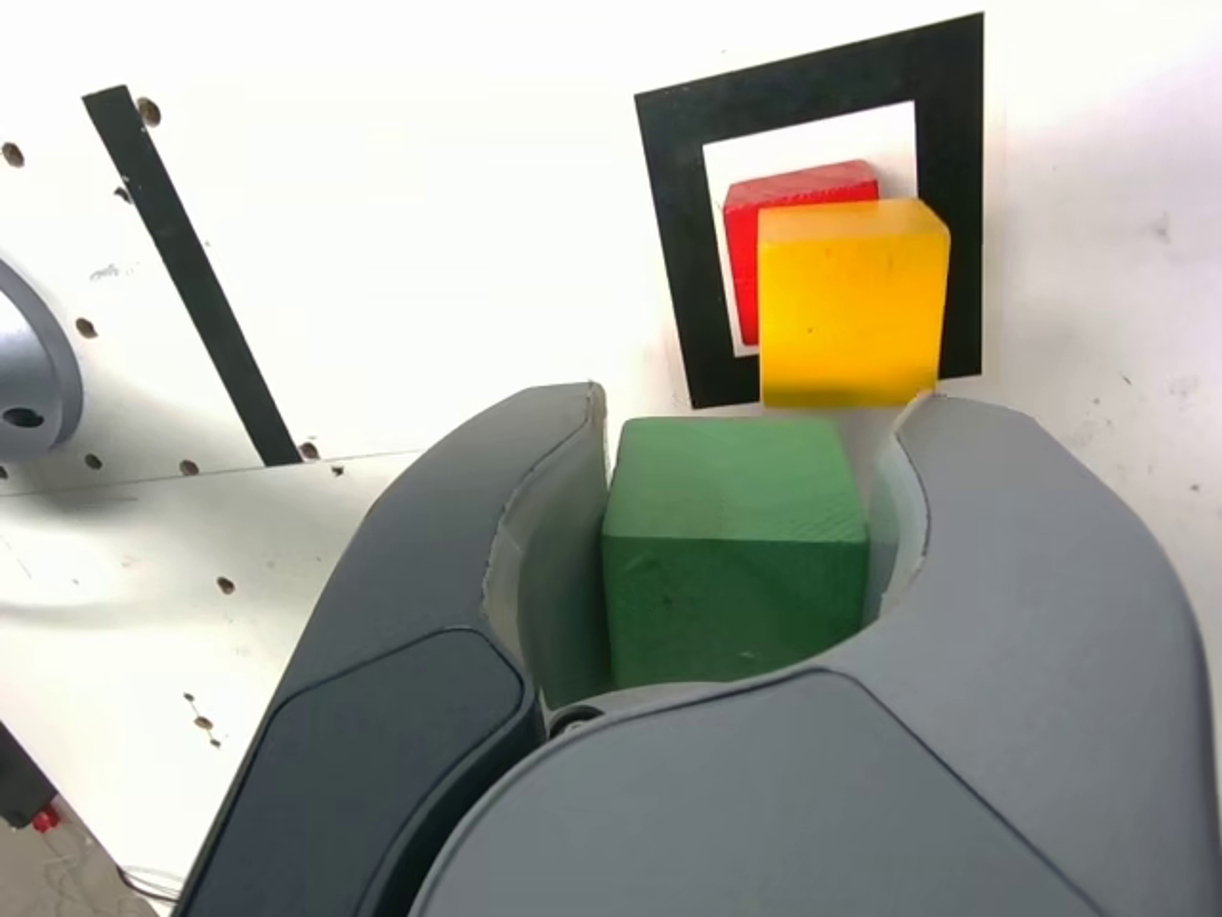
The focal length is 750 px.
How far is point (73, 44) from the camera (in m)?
0.249
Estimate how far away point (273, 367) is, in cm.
29.7
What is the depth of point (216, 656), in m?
0.394
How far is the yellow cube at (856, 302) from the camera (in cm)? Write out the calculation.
Real size ≈ 3.9 cm
Opposite edges: (758, 302), (944, 302)
Apparent size = 944 − 758 = 186 px
Distance = focal length × real size / apparent size = 750 × 3.9 / 186 = 15.7 cm
